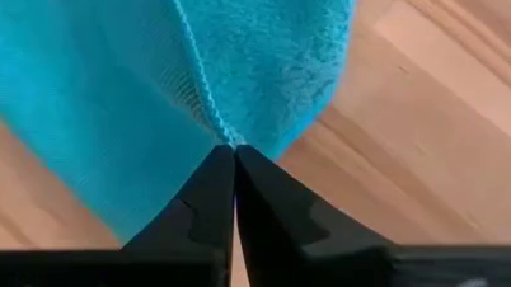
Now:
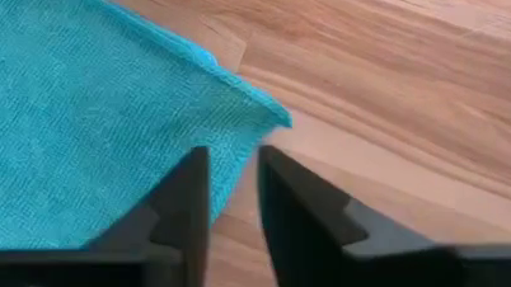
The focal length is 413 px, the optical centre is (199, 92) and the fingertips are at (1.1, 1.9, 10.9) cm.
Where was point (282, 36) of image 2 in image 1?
out of view
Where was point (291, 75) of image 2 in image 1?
[465, 4]
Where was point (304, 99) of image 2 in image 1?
[467, 32]
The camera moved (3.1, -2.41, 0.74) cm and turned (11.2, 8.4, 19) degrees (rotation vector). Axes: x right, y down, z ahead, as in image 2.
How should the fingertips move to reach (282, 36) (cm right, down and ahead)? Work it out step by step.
Match in image 1: out of view, so can't triangulate
Estimated depth ≈ 18.4 cm
Right of the camera = (x − centre x) × depth ÷ focal length = (282 − 199) × 18.4 ÷ 413 = 3.7 cm
Down from the camera = (y − centre y) × depth ÷ focal length = (36 − 92) × 18.4 ÷ 413 = -2.5 cm
From the fingertips = (right, down, depth) − fingertips = (3.7, -2.5, 18.4) − (1.1, 1.9, 10.9) = (2.6, -4.4, 7.5) cm
Would closing now pinch that exact spot? no
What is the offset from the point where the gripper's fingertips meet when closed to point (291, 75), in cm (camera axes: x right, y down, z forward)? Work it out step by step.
Match in image 1: (465, 4)
Lens distortion: small
With the camera's turn undone = (465, 4) rotated by (-11.2, -8.4, -19) degrees = (354, 25)
Disparity in x = 354 − 291 = 63 px
Pixels from centre = 354 − 199 = 155 px
Depth = (focal length × move right − pixels from centre × move ahead) ÷ disparity = (413 × 3.1 − 155 × 0.74) ÷ 63 = (1280.3 − 114.7) ÷ 63 = 1165.6 ÷ 63 = 18.5 cm
Right of the camera = (x − centre x) × depth ÷ focal length = (291 − 199) × 18.5 ÷ 413 = 4.1 cm
Down from the camera = (y − centre y) × depth ÷ focal length = (75 − 92) × 18.5 ÷ 413 = -0.8 cm
From the fingertips = (right, down, depth) − fingertips = (4.1, -0.8, 18.5) − (1.1, 1.9, 10.9) = (3.0, -2.7, 7.6) cm
Would closing now pinch that exact spot? no
